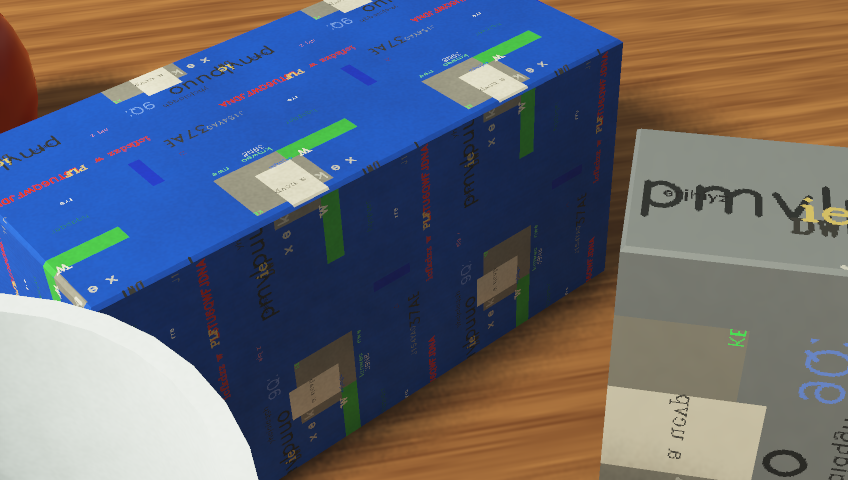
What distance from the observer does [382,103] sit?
25.7cm

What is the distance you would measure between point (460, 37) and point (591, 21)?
0.520 feet

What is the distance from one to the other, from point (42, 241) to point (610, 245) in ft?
0.526

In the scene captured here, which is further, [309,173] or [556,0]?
[556,0]

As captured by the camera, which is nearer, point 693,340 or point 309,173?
point 693,340

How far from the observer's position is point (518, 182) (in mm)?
274

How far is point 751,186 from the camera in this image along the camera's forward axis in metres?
0.216

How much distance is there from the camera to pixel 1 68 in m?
0.320

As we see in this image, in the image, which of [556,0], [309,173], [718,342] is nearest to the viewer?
[718,342]

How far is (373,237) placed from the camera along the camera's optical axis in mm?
249

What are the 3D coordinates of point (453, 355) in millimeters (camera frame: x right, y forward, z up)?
(7, 290, -28)

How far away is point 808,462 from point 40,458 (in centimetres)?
14.0

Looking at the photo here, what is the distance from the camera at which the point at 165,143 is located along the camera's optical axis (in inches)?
9.76

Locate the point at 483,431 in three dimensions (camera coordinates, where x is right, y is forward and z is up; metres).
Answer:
(0.014, 0.277, -0.044)

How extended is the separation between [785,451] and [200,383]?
0.438 feet

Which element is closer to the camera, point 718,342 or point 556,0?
point 718,342

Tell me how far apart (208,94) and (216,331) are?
59mm

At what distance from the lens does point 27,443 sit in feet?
0.515

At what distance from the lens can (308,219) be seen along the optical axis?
23.4cm

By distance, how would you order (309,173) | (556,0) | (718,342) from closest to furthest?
(718,342)
(309,173)
(556,0)

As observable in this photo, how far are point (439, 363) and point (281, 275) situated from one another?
0.064 meters

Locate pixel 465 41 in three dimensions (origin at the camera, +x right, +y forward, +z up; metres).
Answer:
(0.010, 0.277, 0.046)

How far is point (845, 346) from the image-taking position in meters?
0.206
